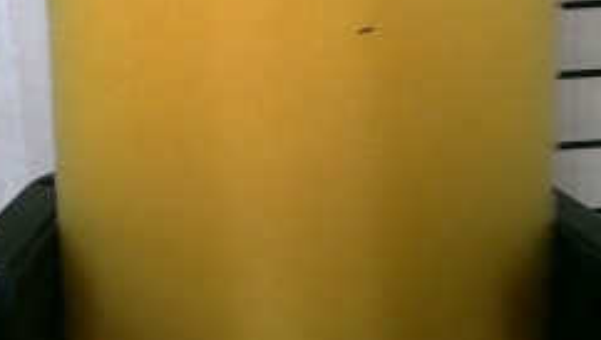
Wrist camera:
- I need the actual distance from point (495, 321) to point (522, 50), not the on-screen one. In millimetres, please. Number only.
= 33
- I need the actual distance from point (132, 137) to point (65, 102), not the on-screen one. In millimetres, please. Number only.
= 12
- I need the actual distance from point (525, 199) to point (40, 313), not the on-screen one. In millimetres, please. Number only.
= 63
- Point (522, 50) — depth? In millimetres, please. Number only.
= 65
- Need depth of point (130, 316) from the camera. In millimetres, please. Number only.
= 64
